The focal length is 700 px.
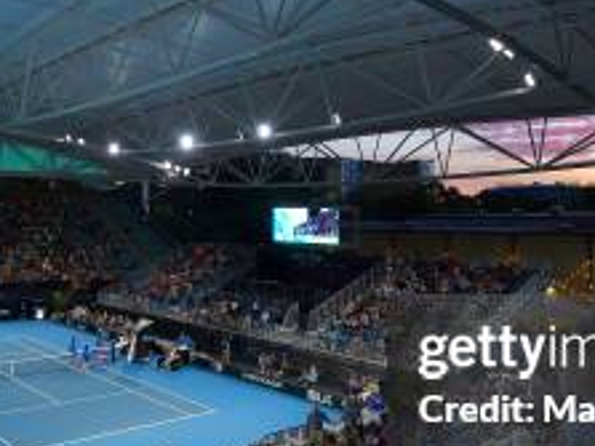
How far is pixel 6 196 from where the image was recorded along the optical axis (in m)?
42.3

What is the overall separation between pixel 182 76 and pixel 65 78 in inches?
283

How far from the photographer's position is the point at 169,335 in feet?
103

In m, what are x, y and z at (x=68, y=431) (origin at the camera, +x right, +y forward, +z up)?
(-6.38, 19.04, -5.69)

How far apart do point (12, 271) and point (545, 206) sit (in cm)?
2804

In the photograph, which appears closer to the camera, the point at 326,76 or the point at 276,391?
the point at 326,76

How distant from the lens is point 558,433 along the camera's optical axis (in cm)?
732

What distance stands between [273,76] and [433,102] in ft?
15.2

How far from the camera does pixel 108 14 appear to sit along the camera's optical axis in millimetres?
14692

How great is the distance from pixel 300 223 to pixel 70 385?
552 inches

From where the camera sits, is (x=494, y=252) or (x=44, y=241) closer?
(x=494, y=252)

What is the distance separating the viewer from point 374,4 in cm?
1317

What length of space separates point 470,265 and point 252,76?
13377 mm

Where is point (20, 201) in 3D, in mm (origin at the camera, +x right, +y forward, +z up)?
(-17550, 42534, 1397)

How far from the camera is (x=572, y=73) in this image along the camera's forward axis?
52.2 ft

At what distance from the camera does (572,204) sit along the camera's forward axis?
3002 cm

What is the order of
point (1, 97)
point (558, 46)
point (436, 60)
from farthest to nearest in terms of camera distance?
point (1, 97)
point (436, 60)
point (558, 46)

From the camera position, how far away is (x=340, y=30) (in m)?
12.8

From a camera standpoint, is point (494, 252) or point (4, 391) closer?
point (4, 391)

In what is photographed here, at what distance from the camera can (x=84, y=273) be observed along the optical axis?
132 ft

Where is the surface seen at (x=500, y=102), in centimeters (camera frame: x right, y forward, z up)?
(479, 1719, 293)

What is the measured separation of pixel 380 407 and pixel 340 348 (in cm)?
496

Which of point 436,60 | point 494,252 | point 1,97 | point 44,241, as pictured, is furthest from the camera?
point 44,241
